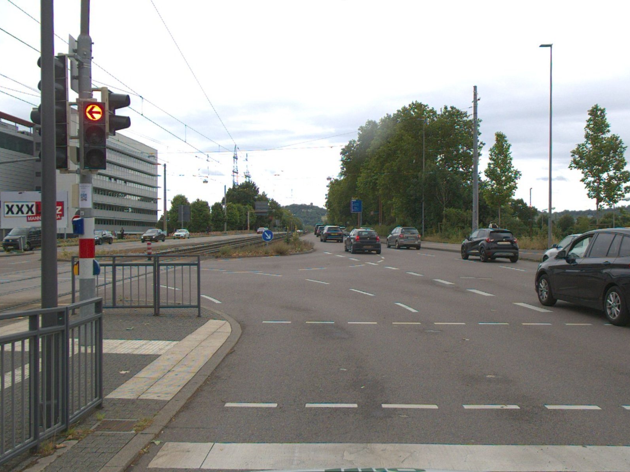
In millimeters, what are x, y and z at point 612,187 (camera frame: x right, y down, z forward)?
(16571, -2602, 34771)

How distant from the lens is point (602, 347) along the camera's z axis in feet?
27.7

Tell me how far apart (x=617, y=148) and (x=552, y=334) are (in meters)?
28.4

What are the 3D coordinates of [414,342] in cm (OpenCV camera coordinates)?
(140, 142, 888)

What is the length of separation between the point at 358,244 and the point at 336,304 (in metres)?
22.6

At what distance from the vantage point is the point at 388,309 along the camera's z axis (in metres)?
12.4

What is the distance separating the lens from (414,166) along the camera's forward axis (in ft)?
221

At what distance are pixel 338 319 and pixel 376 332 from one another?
150cm

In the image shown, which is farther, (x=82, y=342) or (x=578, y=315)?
(x=578, y=315)

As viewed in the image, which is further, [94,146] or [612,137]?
[612,137]

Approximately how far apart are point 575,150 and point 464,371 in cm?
3189

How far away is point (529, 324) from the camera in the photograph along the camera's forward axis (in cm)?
1050

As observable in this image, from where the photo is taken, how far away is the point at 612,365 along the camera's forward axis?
7.33 m

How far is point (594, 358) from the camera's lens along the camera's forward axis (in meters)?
7.77

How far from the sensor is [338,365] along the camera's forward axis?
7562 mm

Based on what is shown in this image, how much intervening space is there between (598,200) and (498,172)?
39.1 ft

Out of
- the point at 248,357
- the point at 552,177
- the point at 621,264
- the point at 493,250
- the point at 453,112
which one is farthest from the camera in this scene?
the point at 453,112

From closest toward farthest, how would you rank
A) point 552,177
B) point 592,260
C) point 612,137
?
point 592,260 < point 612,137 < point 552,177

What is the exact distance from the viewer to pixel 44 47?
16.1 feet

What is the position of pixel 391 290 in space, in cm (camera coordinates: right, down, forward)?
(195, 134, 1622)

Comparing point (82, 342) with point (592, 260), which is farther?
point (592, 260)

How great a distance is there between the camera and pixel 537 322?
35.2ft

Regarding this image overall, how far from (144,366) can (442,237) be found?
52.4 m
